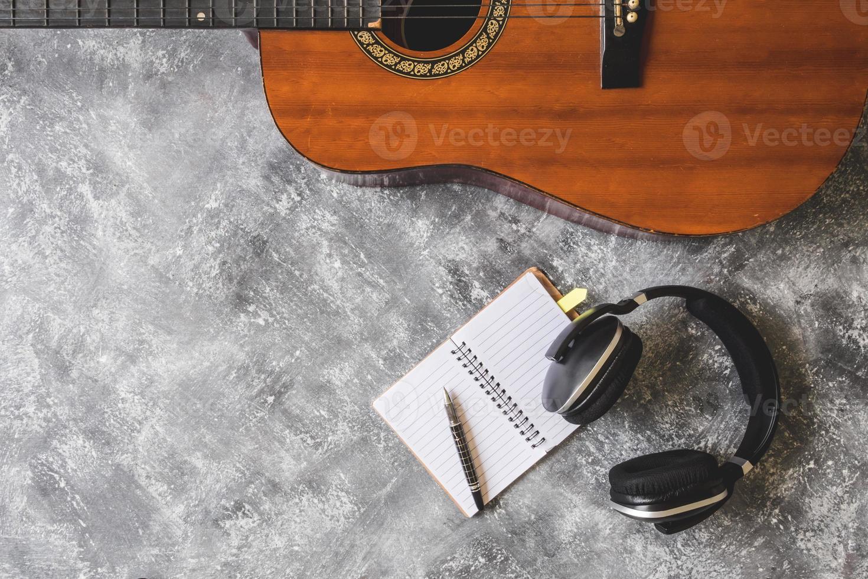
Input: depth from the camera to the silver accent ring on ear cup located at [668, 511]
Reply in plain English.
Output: 584 mm from the camera.
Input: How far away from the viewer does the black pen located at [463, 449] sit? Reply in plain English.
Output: Maybe 681 mm.
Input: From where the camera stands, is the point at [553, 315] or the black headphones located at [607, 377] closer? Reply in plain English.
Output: The nearer one is the black headphones located at [607, 377].
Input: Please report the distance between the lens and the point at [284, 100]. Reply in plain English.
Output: Approximately 599 mm.
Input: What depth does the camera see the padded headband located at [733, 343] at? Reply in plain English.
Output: Looks like 635 mm.
